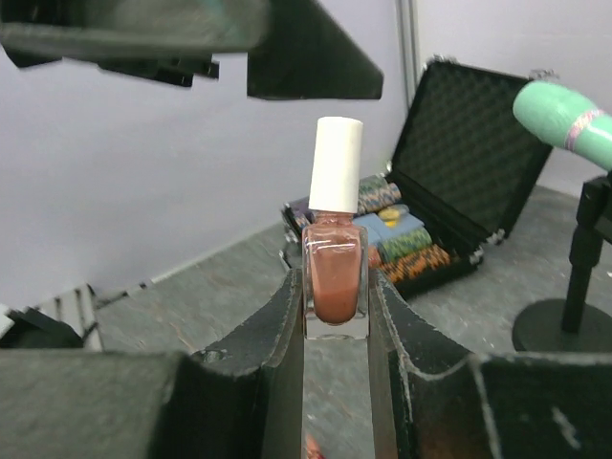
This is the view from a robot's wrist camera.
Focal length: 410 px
(1) Please report the distance between the lens and the surface at (304,278). Measure in centimeters. Roughly is fine.
Solution: 12
(2) The surface at (260,168) and the surface at (304,278): distance, in centimeters? Roughly is fine.
Solution: 69
(3) please estimate depth for the surface at (260,168)
Measure in centimeters. Roughly is fine.
Solution: 80
(4) Quick sanity check: the surface at (533,87) more than 74 centimeters out from the camera?
Solution: nope
(5) For this photo, is the surface at (508,334) or the surface at (429,222) closer to the camera?
Solution: surface at (508,334)
